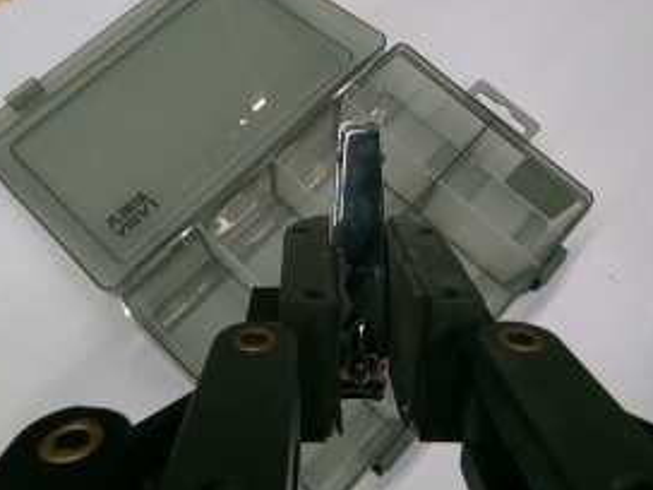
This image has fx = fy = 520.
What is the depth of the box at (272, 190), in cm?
26.3
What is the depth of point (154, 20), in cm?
30.6
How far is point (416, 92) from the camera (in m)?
0.29
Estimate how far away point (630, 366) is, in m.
0.28
